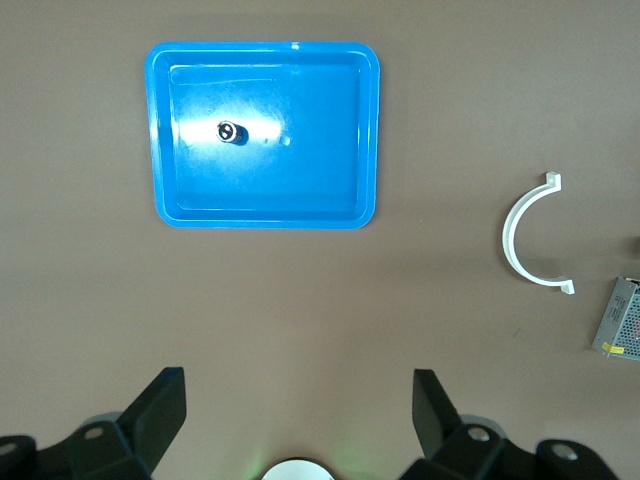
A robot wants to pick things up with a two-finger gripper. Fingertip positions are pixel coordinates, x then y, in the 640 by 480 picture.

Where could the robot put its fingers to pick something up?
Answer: [[495, 249], [515, 244]]

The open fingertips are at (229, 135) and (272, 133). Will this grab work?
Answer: No

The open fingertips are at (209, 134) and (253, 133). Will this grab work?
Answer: Yes

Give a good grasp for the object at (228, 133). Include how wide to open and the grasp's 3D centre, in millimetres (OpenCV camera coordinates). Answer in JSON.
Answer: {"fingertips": [[227, 149], [234, 116]], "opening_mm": 50, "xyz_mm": [-136, -164, 571]}

